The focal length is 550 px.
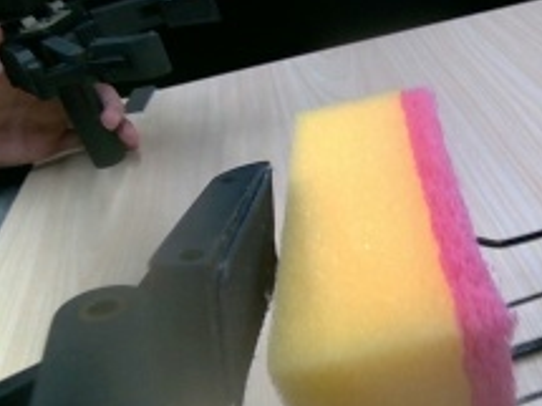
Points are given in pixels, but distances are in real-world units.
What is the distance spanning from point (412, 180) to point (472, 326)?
1.20 inches

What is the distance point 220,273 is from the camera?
0.230 feet

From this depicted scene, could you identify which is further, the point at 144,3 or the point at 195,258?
the point at 144,3

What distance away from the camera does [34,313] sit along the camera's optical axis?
31.6 cm

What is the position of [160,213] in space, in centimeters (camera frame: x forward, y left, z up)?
(35.9, 6.6, -0.6)

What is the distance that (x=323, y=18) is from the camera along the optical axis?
2.581ft

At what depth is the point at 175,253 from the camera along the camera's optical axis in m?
0.073

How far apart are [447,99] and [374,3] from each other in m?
0.456

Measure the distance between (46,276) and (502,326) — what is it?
315 mm

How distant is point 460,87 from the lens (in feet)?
1.270

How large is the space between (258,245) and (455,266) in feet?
0.103

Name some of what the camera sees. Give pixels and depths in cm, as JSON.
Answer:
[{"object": "sponge", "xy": [379, 283], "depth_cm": 7.3}]

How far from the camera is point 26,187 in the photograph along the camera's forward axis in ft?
1.404

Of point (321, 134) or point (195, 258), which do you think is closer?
point (195, 258)

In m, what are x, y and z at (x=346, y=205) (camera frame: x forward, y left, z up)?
(0.089, -0.012, 0.000)

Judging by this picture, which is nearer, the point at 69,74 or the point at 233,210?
the point at 233,210

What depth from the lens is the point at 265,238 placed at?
94mm

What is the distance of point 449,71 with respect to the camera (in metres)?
0.409
